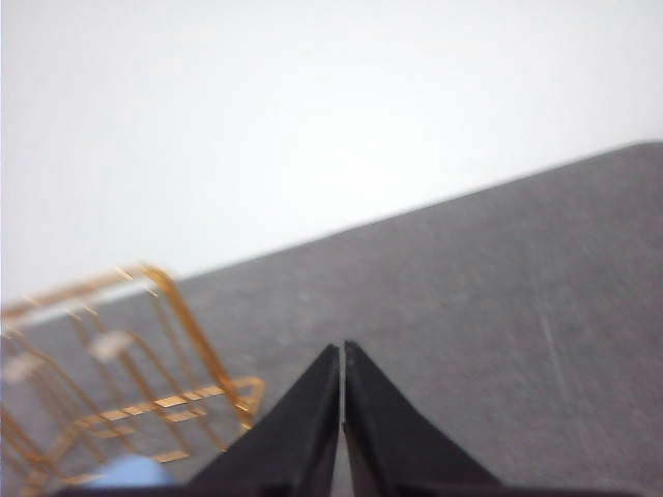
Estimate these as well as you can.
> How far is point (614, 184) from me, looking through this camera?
0.591 metres
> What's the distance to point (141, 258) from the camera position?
0.806 metres
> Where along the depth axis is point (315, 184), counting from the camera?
0.730 metres
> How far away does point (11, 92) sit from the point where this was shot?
0.695 metres
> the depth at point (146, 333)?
0.660 metres
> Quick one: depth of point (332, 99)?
0.673 metres
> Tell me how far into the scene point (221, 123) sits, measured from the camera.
0.697 metres
